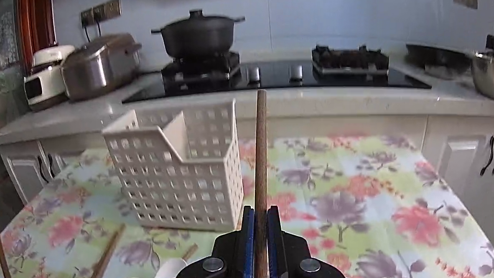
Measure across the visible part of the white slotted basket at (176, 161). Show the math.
Physical size: about 15.8 cm
Edges: (167, 108), (178, 228)
Apparent size = sqrt((178 - 167)^2 + (228 - 108)^2) = 121 px
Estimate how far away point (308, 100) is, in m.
0.495
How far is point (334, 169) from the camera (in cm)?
42.9
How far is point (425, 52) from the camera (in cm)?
77.0
